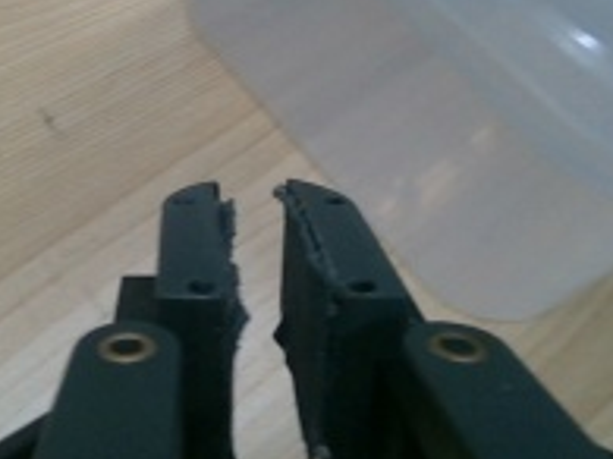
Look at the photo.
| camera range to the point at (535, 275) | 20 centimeters |
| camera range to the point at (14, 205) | 21 centimeters |
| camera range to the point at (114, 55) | 24 centimeters |
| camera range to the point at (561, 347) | 22 centimeters |
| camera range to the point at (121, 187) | 22 centimeters |
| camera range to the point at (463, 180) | 19 centimeters |
